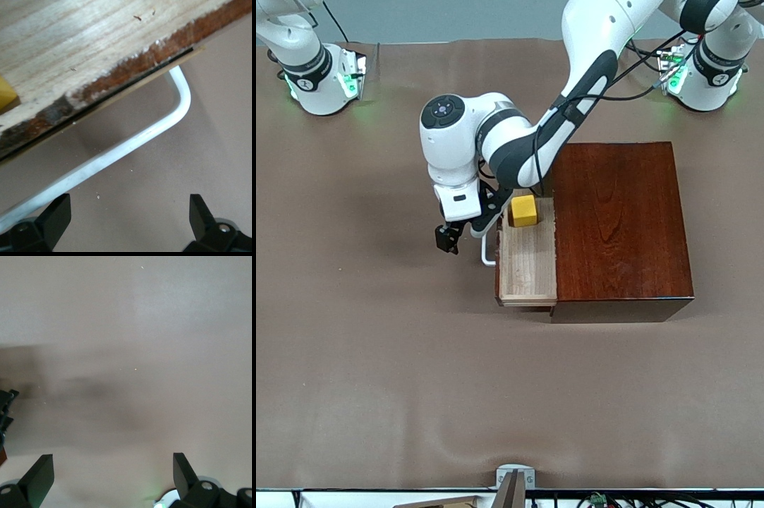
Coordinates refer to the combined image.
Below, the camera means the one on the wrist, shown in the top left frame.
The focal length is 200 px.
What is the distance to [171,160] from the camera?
0.274 meters

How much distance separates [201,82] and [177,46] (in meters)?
0.189

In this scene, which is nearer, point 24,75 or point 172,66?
point 172,66

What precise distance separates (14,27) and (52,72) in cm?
3.9

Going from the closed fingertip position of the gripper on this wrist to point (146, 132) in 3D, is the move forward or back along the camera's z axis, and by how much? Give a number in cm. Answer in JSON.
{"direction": "back", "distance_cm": 2.7}

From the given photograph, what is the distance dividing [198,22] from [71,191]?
9.40 inches

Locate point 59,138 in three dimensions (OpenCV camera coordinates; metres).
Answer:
(-0.083, 0.016, 0.262)

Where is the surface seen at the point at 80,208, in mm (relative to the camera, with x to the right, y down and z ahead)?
(-59, 107, 267)

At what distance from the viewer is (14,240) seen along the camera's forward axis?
9.9 cm

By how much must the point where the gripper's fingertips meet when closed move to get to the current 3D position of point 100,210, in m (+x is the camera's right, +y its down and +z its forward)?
(-0.037, 0.047, 0.105)

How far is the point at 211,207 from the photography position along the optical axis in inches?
11.06

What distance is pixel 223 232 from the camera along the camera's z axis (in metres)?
0.097

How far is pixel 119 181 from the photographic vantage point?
0.269 metres

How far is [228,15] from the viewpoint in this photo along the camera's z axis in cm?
10.4

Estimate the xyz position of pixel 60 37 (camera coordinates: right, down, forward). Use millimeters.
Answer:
(-47, -64, 151)

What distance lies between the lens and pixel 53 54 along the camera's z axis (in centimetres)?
15.2

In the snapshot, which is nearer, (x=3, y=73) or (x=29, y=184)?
(x=3, y=73)

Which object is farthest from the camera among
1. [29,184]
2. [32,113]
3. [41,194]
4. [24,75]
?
[29,184]

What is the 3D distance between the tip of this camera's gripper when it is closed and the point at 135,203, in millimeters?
116

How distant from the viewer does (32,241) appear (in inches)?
3.70

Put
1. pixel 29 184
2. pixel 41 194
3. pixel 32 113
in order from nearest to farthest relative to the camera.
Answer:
pixel 32 113 → pixel 41 194 → pixel 29 184

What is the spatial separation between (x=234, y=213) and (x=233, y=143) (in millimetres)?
104

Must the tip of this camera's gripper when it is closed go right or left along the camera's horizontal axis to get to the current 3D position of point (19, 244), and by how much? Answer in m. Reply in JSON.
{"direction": "left", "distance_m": 0.050}

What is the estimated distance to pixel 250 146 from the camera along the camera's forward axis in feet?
0.925

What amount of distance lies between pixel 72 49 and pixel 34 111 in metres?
0.073

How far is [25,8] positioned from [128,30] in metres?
0.072
